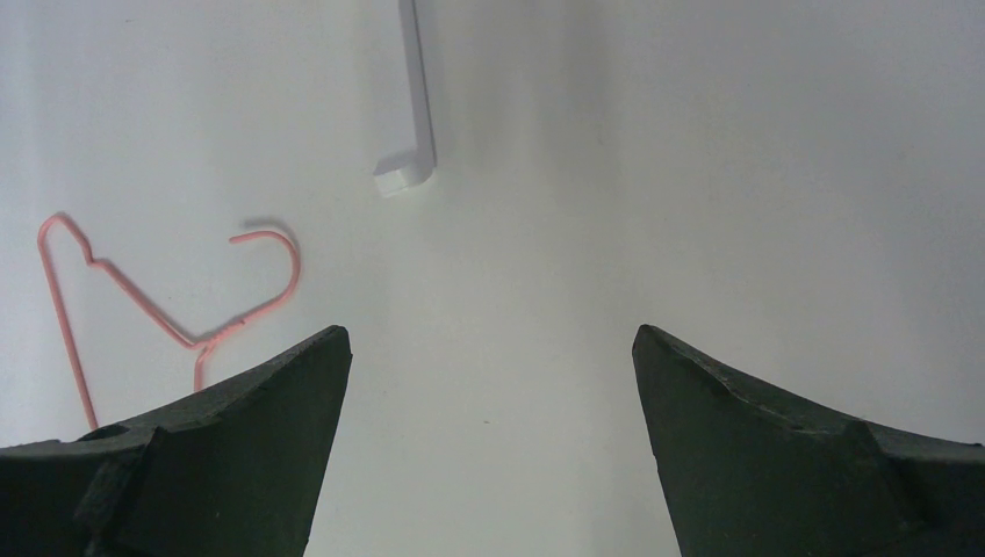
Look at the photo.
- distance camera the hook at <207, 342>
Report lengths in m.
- 0.348 meters.
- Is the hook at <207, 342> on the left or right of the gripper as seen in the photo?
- Left.
